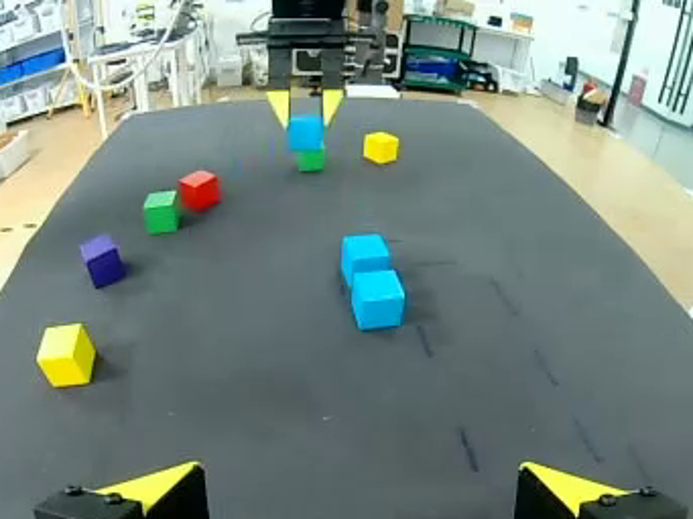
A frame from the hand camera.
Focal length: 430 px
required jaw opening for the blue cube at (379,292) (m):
0.036
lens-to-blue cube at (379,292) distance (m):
0.293
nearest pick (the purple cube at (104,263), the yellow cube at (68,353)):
yellow cube
